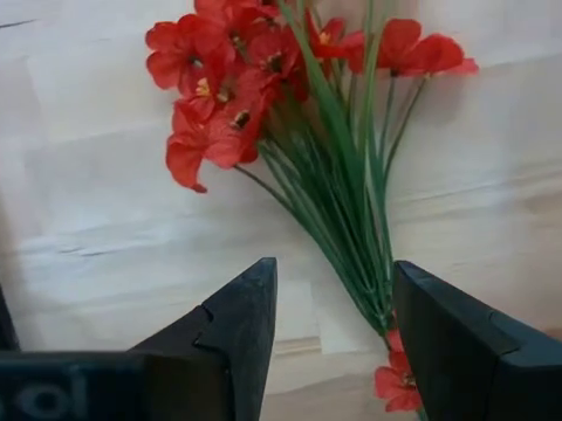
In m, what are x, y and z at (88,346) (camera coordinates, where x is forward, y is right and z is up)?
(0.213, -0.105, -0.075)

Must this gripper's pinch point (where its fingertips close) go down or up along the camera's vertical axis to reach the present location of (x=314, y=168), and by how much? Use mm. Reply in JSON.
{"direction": "up", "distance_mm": 38}

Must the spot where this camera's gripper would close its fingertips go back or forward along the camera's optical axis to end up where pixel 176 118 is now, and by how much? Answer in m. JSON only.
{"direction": "forward", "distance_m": 0.032}

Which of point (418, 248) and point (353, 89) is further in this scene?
point (418, 248)

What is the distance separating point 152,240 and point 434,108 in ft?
0.501

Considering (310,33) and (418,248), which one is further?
(418,248)

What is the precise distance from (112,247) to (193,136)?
9.4 cm

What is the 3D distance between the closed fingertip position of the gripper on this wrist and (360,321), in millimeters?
94

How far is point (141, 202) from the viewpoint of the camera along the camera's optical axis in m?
0.196

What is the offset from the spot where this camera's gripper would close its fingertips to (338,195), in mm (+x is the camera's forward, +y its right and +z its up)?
(60, 9, 26)

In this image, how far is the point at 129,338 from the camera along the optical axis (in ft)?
0.687

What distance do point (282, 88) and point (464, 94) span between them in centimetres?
8.4

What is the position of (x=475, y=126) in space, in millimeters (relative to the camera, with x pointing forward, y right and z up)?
(170, 91, 39)

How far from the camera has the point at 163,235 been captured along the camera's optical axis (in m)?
0.197

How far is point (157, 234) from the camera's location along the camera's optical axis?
197mm

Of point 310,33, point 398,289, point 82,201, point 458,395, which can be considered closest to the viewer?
point 458,395

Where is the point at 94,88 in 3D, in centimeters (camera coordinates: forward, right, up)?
(18.9, -9.0, 5.9)

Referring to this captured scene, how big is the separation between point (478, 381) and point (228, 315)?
1.79 inches

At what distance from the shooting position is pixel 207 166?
7.41 inches

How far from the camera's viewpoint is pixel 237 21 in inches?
6.26

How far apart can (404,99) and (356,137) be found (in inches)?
1.28

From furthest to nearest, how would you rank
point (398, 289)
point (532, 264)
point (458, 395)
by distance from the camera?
point (532, 264) > point (398, 289) > point (458, 395)

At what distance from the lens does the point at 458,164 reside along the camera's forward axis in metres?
0.174

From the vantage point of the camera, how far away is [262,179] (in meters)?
0.185

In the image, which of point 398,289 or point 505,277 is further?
point 505,277

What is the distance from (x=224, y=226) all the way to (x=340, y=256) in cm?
6.0

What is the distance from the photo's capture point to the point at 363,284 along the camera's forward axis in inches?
6.94
